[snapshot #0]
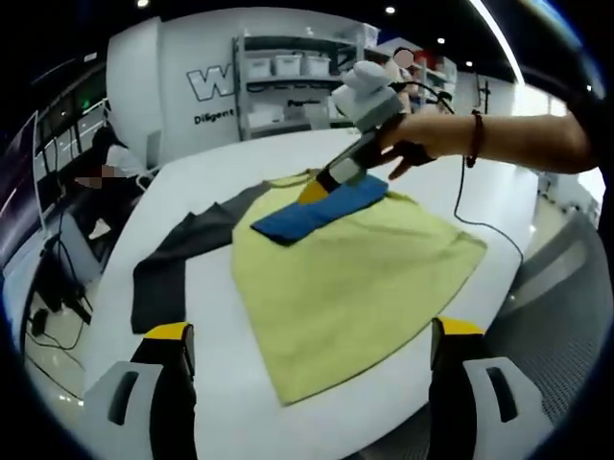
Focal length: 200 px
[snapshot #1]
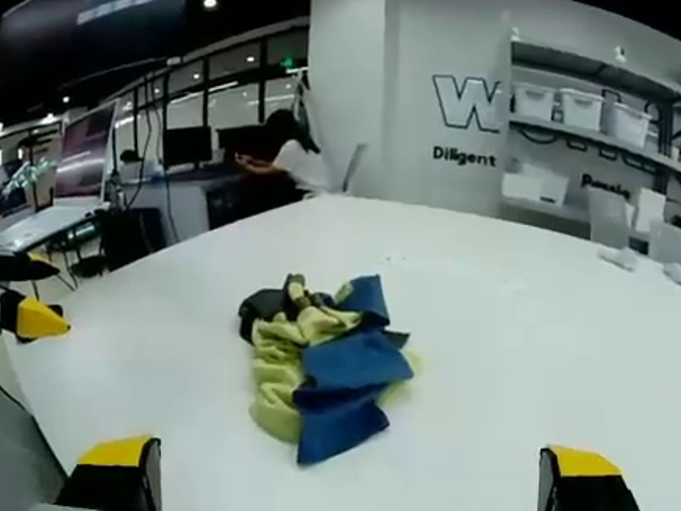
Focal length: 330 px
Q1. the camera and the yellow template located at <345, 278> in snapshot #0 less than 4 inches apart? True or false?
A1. False.

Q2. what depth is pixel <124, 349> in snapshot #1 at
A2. It's 13 inches away.

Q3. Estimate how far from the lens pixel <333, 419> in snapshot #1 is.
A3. I'd say 9 inches.

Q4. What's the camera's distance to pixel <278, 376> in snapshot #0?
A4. Roughly 6 inches.

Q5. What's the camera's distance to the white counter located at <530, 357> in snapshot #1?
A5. 13 inches from the camera.

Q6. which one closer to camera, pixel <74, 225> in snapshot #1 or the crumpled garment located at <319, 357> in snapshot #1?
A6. The crumpled garment located at <319, 357> in snapshot #1, I think.

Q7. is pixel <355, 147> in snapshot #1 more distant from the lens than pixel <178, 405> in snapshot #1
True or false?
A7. True.

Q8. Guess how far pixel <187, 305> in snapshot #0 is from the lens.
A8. 8 inches from the camera.

